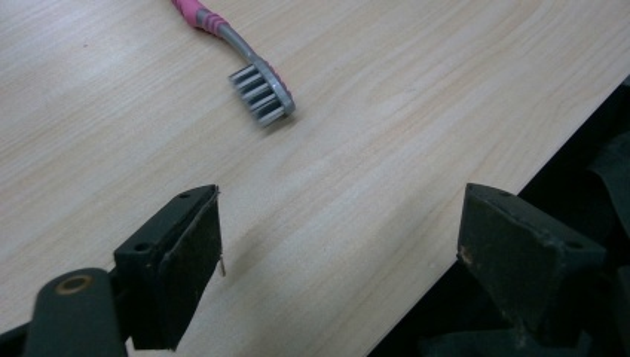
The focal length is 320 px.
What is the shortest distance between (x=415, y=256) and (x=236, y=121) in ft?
0.295

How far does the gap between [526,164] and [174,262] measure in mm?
130

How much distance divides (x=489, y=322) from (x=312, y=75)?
0.116m

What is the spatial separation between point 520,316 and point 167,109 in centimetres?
14.5

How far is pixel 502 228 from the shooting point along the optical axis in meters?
0.074

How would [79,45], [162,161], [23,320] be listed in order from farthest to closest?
[79,45] > [162,161] > [23,320]

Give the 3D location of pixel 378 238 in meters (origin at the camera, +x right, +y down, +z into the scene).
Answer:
(0.023, 0.022, 0.117)

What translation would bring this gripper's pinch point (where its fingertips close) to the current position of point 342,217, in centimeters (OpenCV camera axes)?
(0.1, 0.7, 0.7)

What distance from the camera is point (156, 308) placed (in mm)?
63

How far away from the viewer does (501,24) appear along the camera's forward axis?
0.155 metres

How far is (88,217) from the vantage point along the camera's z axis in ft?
0.406

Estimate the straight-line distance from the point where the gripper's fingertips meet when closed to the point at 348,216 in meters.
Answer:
0.010

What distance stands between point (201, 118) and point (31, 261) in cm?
8.2

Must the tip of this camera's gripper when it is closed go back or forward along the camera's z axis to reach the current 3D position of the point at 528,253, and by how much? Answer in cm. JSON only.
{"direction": "back", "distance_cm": 4.7}

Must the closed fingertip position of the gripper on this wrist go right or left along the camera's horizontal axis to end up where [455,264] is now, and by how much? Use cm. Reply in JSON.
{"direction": "right", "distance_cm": 4.0}

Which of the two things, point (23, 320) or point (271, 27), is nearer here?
point (23, 320)

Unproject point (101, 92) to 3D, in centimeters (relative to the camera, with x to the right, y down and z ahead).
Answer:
(-9.8, -3.9, 14.7)

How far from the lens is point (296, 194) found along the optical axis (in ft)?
0.409

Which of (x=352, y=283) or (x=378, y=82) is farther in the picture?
(x=378, y=82)

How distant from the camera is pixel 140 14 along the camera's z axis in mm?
166

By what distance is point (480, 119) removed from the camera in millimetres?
135

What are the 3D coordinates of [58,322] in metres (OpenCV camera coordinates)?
(-0.040, 0.023, 0.050)

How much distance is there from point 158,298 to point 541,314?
0.248 ft

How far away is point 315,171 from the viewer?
0.128m

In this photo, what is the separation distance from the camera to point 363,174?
0.127 m

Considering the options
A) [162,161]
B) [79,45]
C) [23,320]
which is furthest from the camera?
[79,45]
